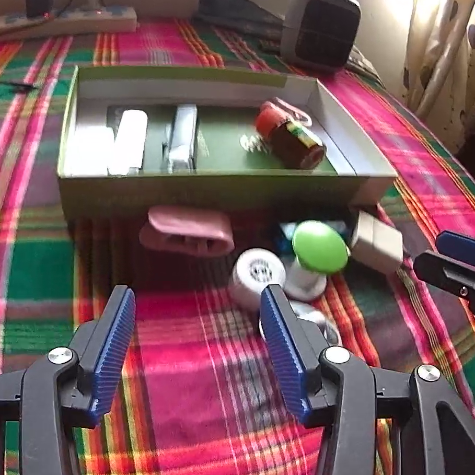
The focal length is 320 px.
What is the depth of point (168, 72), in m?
0.270
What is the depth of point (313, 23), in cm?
38.2
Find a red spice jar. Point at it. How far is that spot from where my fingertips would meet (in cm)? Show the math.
Where the fingertips would meet: at (194, 294), depth: about 13.1 cm
Red spice jar: at (296, 146), depth: about 22.7 cm
Ahead = object depth - fingertip depth = 22.7 - 13.1 = 9.6 cm
Right of the fingertips: about 7.5 cm
Down from the fingertips: about -8.2 cm
Total distance = sqrt(ahead^2 + right^2 + down^2) = sqrt(9.6^2 + 7.5^2 + (-8.2)^2) = 14.7 cm
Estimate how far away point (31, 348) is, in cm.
12.7
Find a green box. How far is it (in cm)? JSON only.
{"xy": [118, 193], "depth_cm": 16.9}
